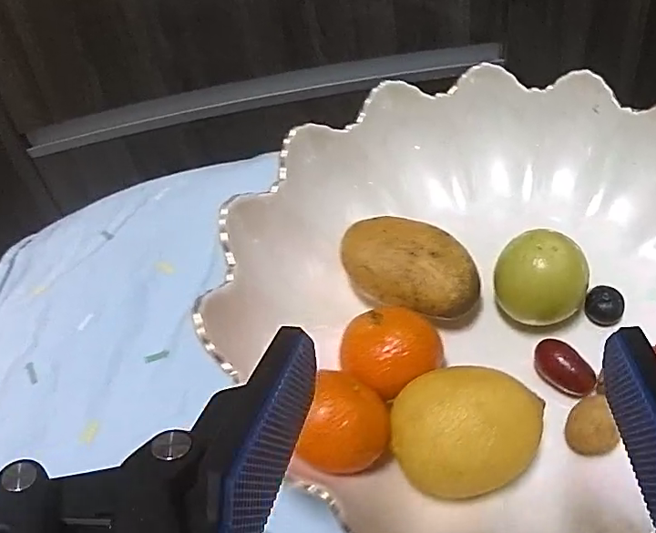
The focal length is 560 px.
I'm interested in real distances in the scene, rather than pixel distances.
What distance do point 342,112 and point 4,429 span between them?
463mm

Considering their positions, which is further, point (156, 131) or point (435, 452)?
point (156, 131)

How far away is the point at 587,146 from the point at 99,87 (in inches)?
19.87

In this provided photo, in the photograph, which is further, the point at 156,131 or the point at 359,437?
the point at 156,131

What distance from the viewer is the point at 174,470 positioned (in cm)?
7.9

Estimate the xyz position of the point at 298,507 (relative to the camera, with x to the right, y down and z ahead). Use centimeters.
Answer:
(-1.8, 11.0, 24.2)

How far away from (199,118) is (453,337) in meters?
0.426

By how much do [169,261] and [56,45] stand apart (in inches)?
13.40

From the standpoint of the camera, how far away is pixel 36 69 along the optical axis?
54.1 centimetres

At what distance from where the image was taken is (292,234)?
0.296 metres

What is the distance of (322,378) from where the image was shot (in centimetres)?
21.8

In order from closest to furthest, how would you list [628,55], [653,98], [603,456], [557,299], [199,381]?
[603,456] → [557,299] → [199,381] → [628,55] → [653,98]

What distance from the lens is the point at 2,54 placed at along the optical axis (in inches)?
20.46

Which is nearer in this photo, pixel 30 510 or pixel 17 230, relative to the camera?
pixel 30 510

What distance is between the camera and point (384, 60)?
562 mm

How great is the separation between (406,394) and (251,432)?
5.14 inches

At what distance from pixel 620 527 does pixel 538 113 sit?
0.237m

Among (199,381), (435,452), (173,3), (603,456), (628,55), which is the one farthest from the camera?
(628,55)

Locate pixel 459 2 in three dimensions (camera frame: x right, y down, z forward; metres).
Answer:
(0.126, -0.267, 0.511)

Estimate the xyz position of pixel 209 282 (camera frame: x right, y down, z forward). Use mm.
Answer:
(-72, 11, 336)

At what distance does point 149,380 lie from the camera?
298 mm

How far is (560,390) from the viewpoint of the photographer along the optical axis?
0.244m

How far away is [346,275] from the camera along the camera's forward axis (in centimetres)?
30.6
